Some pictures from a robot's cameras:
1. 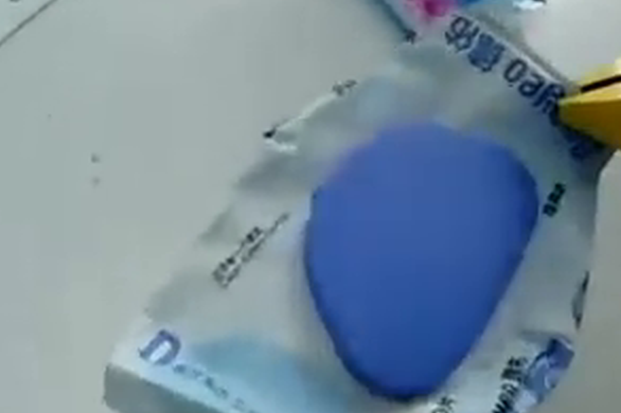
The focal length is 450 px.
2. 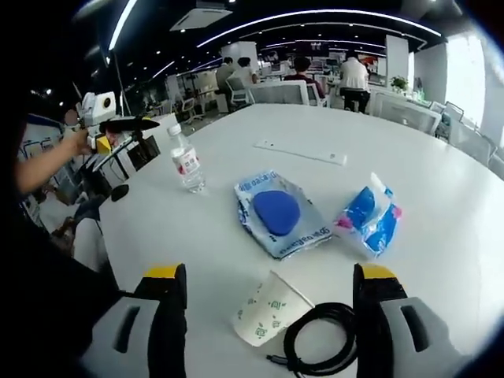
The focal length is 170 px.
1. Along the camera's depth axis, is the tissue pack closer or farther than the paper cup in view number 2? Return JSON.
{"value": "farther"}
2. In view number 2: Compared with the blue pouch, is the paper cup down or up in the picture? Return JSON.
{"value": "down"}
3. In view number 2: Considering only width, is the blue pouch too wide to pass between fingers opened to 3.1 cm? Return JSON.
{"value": true}
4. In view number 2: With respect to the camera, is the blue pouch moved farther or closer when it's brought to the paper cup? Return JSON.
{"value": "closer"}
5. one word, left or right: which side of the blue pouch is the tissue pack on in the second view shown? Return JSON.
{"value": "right"}
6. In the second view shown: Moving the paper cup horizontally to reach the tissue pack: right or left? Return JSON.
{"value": "right"}
